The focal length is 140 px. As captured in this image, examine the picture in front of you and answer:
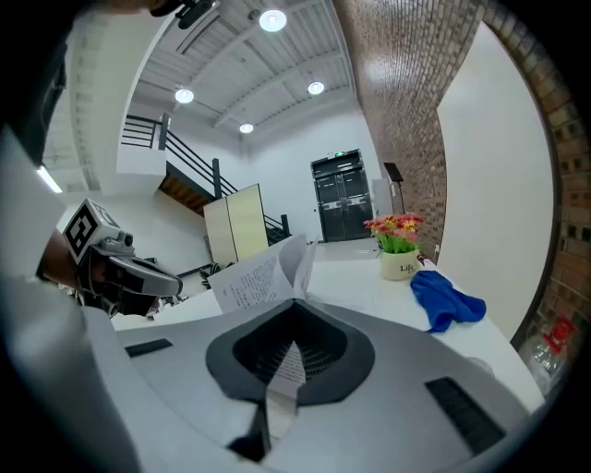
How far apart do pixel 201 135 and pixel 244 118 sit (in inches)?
82.44

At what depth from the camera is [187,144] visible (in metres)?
3.545

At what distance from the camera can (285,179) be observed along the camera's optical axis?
223.76 inches

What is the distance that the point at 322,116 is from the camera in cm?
462.6

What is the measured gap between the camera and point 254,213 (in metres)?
2.562

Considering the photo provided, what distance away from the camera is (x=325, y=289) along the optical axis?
0.386 metres

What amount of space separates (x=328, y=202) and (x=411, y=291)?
523.5 cm

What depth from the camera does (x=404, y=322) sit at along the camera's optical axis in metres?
0.186

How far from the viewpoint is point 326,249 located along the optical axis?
4.313 metres

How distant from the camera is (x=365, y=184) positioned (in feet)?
14.986

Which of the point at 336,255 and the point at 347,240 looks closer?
the point at 336,255

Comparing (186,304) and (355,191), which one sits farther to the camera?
(355,191)

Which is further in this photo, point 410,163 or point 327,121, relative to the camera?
point 327,121

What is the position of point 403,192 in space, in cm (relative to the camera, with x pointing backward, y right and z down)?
(-237.8, 220.8, -81.9)

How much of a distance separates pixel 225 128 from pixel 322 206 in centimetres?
561.3

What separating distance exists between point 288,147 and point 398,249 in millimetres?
6311

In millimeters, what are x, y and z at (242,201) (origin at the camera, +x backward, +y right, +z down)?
(-2632, -1060, -611)

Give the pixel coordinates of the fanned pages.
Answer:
(260, 276)
